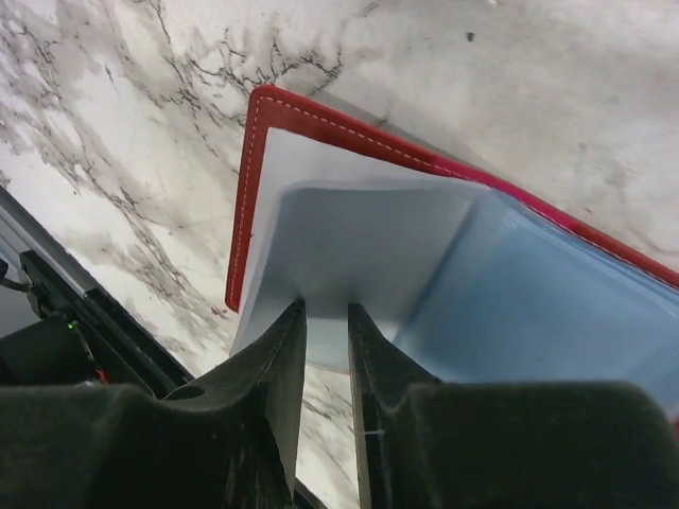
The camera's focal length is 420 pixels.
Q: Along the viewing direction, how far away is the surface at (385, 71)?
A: 0.129 m
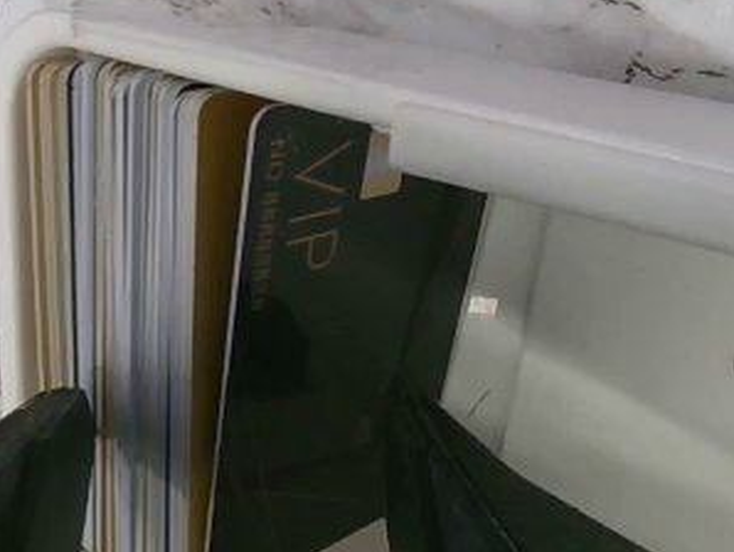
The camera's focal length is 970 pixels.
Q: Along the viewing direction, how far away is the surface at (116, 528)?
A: 0.155 m
